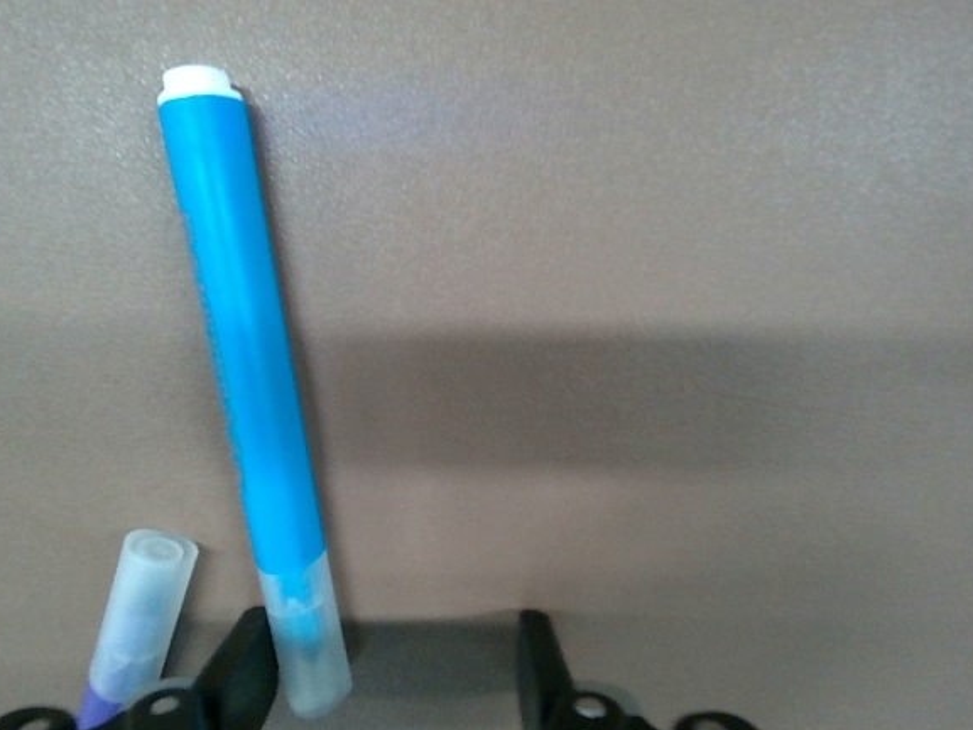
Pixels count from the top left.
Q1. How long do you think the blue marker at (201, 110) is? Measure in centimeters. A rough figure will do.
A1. 13 cm or so.

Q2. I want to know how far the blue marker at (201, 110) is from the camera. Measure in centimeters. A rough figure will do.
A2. Roughly 11 cm from the viewpoint.

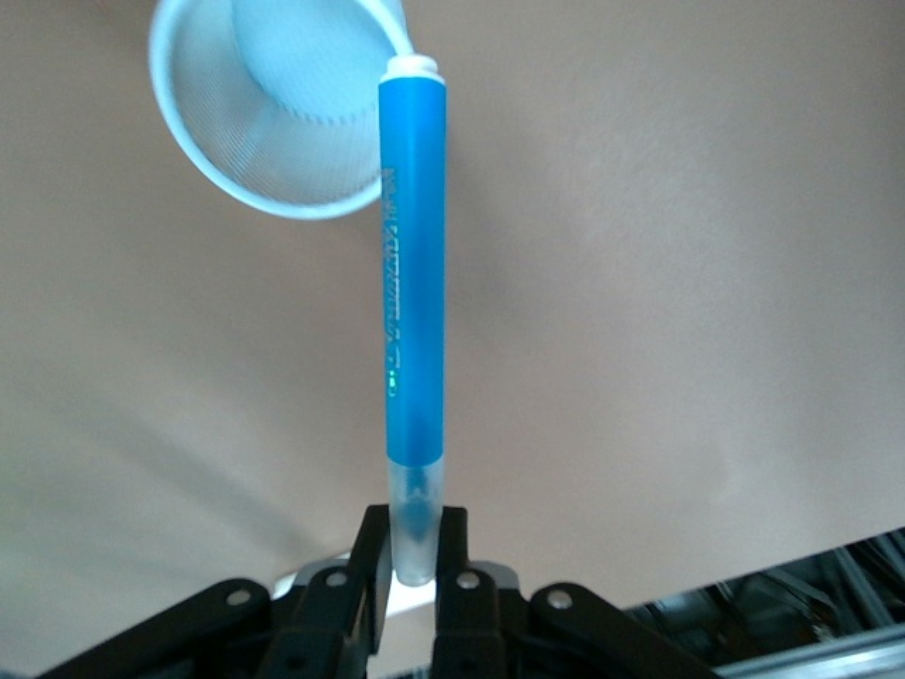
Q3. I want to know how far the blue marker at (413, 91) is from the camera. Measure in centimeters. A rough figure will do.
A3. Roughly 11 cm from the viewpoint.

